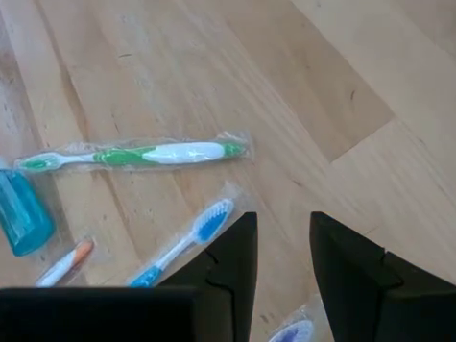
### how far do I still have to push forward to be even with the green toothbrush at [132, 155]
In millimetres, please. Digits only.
121

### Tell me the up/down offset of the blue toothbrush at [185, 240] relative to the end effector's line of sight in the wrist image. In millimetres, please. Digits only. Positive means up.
-58

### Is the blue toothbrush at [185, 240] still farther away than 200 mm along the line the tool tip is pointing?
No

